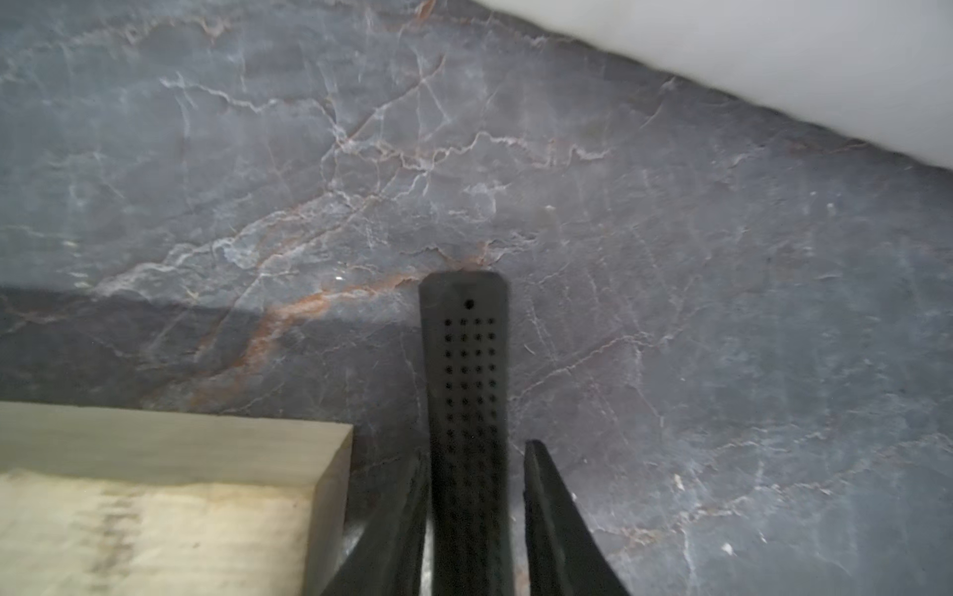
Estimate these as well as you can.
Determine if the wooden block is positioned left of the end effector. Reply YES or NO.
YES
